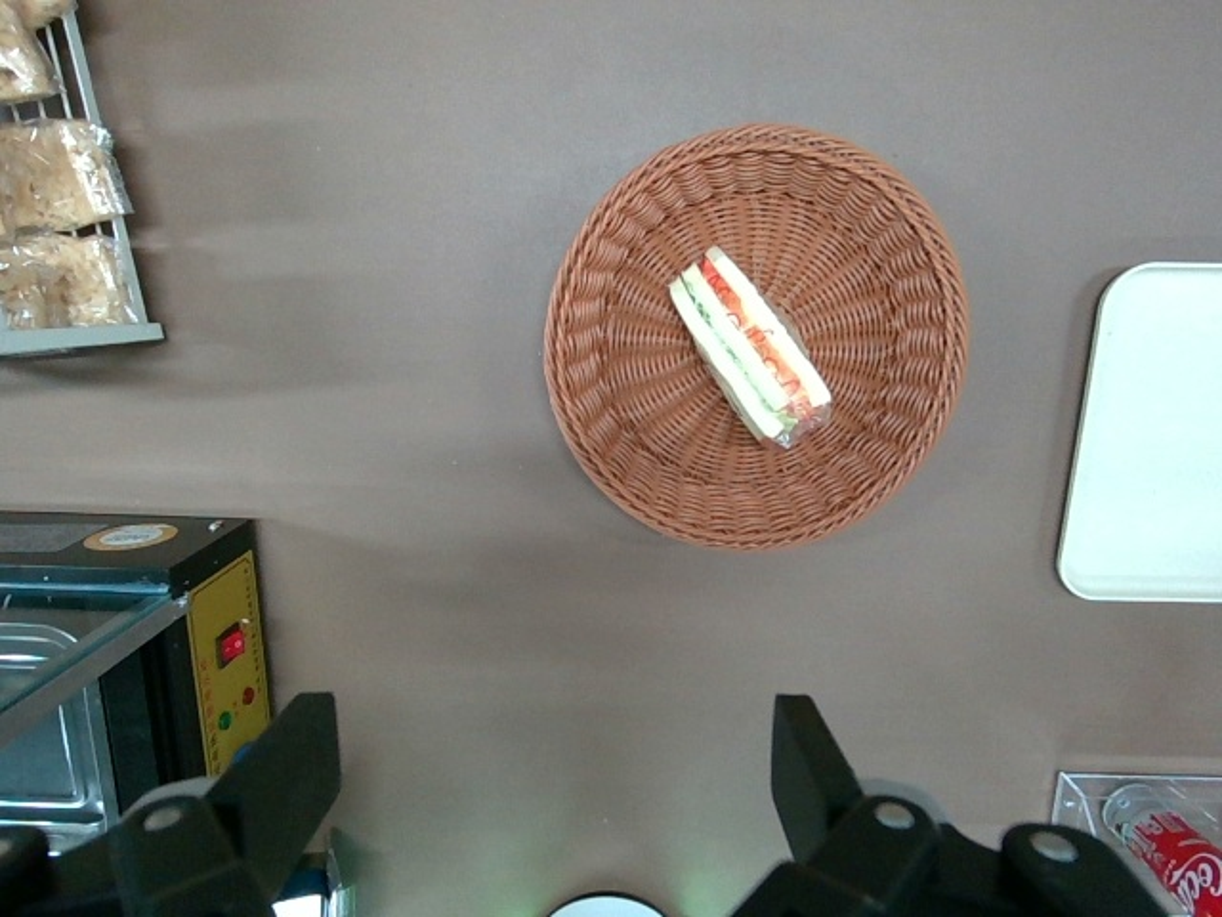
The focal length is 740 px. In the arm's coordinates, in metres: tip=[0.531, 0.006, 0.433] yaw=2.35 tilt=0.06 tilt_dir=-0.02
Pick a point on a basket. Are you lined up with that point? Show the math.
Basket: at (631, 447)
Where the gripper would land: (620, 425)
Offset right in the image ≈ 0.009 m
Offset up in the image ≈ -0.018 m
Image right, in the arm's axes = (cos(yaw), sin(yaw)) = (cos(2.35), sin(2.35)) = (-0.703, 0.711)
Image up, in the arm's axes = (-sin(yaw), cos(yaw)) = (-0.711, -0.703)
Move = offset right × image right + offset up × image up = 0.009 × (-0.703, 0.711) + (-0.018) × (-0.711, -0.703) = (0.006, 0.019) m
Goal = tip + move = (0.531, 0.006) + (0.006, 0.019) = (0.537, 0.025) m
Distance to move = √(0.006² + 0.019²) = 0.01992 m
Lined up (within 0.02 m)? 0.01992 < 0.02, so yes
